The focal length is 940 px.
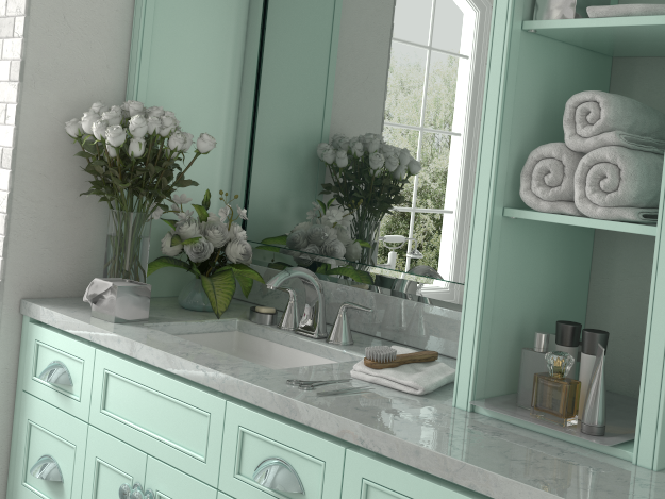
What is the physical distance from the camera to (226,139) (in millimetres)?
3369

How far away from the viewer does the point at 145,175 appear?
2.88 metres

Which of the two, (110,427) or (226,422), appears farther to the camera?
(110,427)

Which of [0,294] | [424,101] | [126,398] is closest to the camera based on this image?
[126,398]

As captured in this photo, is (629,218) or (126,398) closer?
(629,218)

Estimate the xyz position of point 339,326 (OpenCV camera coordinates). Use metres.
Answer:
(0.02, 0.22, 2.72)

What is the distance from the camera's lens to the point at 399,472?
1847 millimetres

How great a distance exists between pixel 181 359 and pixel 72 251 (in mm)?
898

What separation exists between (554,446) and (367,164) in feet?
4.23

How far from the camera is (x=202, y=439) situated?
233 centimetres

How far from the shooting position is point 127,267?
2915 mm

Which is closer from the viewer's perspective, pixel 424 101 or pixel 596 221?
pixel 596 221

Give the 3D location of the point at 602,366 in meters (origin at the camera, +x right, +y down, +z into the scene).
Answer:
(0.54, 0.23, 1.87)

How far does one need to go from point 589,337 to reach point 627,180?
36 cm

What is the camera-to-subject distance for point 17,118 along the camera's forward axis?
9.54 ft

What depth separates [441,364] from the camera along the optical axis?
2385 mm

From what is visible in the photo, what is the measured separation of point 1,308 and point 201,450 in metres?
0.99

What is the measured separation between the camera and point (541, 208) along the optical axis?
6.52 ft

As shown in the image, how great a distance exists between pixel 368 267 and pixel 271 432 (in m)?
0.88

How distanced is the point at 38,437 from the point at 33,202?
2.32ft

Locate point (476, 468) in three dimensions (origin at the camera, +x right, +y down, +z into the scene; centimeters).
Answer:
(26, 39, 170)

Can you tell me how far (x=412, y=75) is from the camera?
9.17ft

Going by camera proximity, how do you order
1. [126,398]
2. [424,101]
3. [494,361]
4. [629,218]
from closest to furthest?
[629,218]
[494,361]
[126,398]
[424,101]
